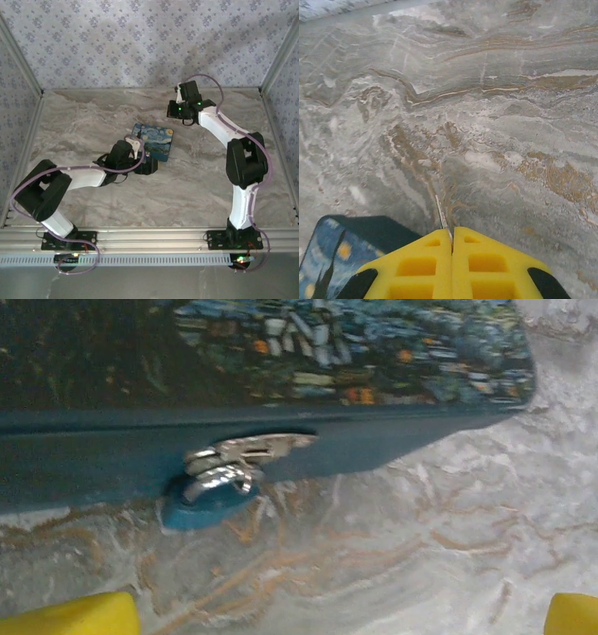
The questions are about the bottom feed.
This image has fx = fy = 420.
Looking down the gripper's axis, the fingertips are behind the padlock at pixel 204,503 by 0.028 m.
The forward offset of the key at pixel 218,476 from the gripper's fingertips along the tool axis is 0.018 m.
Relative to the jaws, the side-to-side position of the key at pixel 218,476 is 0.029 m to the left.
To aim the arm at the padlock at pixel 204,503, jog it 0.037 m to the left and 0.013 m up.
